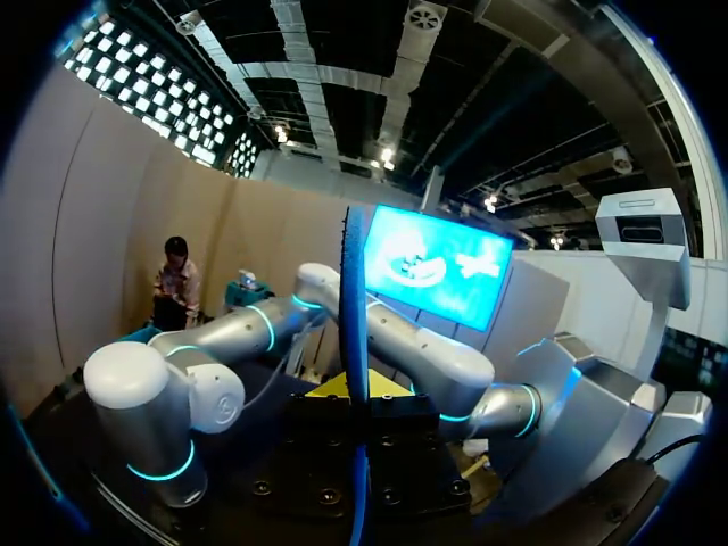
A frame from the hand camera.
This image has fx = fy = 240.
Question: What is the depth value of the spot at <196, 222> in cm? Digits only.
Answer: 213

Question: Estimate the distance from the camera to the spot at <211, 118>. (Unit: cm) Digits only.
Answer: 415

Question: I'd like to know the distance between the spot at <196, 222> and the spot at <280, 236>. (Unit: cm) Digits only.
Answer: 101

Question: Range to the spot at <407, 281> in cm? Digits only.
Answer: 170

Question: In this image, which is closer: the spot at <251, 197> or the spot at <503, 304>?
Answer: spot at <503, 304>

Question: Checking: how far is the spot at <544, 292> from my camera right now in cm? Digits only.
Answer: 200

Question: Find the distance between the spot at <280, 236> and the camera. (Unit: cm) Digits only.
Answer: 240

